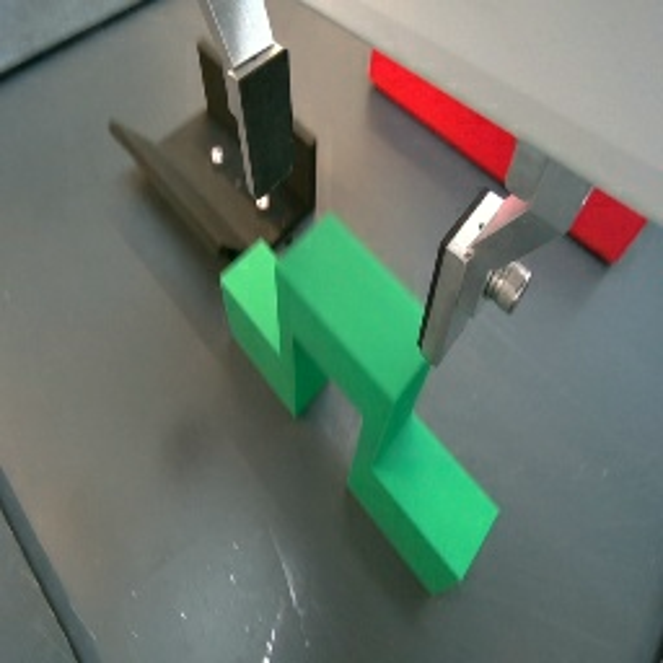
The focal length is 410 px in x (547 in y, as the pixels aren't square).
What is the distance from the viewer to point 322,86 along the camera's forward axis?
1.185 ft

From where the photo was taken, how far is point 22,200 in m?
0.294

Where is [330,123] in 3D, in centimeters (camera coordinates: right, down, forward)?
(0.5, -13.2, 34.2)

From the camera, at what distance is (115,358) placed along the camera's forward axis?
246mm

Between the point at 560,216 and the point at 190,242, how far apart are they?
0.247m

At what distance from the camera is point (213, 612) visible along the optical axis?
195mm

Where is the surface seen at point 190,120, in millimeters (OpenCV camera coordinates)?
(-108, -128, 326)

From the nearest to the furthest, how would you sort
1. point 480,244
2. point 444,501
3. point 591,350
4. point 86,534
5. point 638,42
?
point 638,42 → point 480,244 → point 444,501 → point 86,534 → point 591,350

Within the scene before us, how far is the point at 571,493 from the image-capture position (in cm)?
22.5

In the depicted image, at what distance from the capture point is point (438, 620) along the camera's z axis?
197mm

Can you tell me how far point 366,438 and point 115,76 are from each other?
1.126 feet

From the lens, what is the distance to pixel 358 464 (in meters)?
0.191

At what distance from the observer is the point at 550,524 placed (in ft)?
0.714

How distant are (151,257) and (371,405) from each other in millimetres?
196

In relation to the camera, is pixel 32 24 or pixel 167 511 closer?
pixel 167 511

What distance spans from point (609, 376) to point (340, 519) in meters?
0.186

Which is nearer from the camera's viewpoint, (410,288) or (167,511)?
(167,511)

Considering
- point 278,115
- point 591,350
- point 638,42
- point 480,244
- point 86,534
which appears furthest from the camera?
point 591,350

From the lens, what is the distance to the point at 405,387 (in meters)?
0.138

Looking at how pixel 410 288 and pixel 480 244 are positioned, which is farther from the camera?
pixel 410 288

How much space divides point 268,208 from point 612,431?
0.806 ft

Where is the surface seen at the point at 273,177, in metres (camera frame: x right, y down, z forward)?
(-0.021, -0.048, 0.169)

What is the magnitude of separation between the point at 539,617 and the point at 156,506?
0.201 m
